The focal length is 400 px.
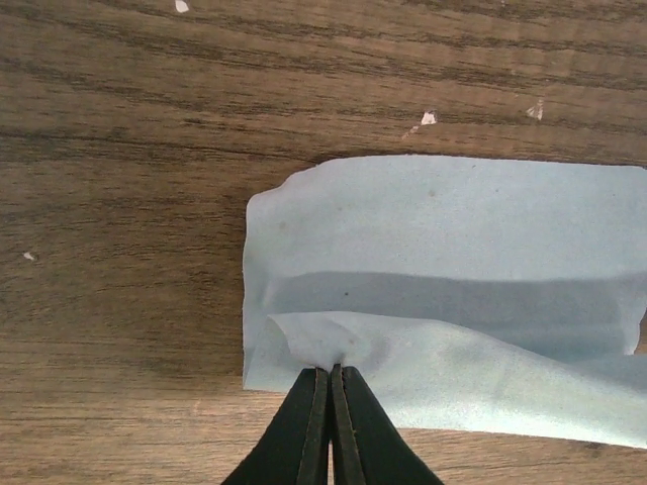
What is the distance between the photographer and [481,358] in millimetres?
114

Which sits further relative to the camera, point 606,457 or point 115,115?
point 606,457

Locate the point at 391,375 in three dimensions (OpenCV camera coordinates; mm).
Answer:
(18, 36, 110)

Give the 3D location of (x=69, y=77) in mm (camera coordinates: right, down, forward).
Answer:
(-61, -40, 93)

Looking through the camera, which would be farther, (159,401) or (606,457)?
(606,457)

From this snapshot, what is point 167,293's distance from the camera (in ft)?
0.351

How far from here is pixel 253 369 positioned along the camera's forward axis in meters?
0.113

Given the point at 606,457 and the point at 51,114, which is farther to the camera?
the point at 606,457

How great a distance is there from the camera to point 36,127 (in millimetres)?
94

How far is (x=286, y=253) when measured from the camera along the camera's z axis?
0.356ft

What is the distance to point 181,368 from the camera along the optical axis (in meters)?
0.112

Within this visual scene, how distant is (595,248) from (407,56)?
0.281 feet

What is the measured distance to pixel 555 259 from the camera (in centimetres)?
12.4

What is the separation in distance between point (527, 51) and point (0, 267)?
0.152 m

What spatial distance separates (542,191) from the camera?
120 millimetres

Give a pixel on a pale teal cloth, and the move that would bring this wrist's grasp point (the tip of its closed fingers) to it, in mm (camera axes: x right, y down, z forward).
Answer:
(445,273), offset (35, -26, 24)
